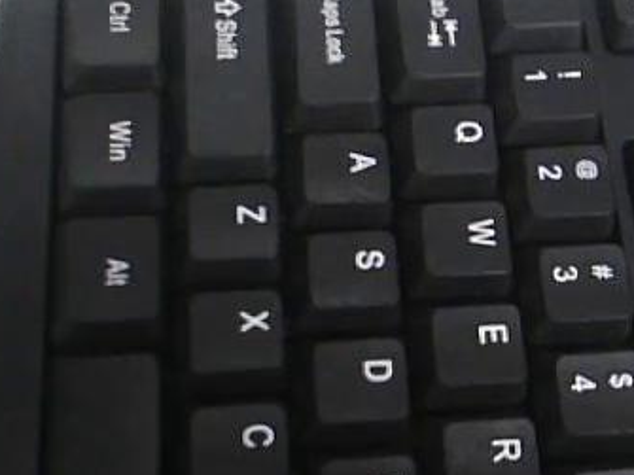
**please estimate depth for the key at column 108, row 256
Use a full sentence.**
From where the picture was taken, the key at column 108, row 256 is about 15 centimetres away.

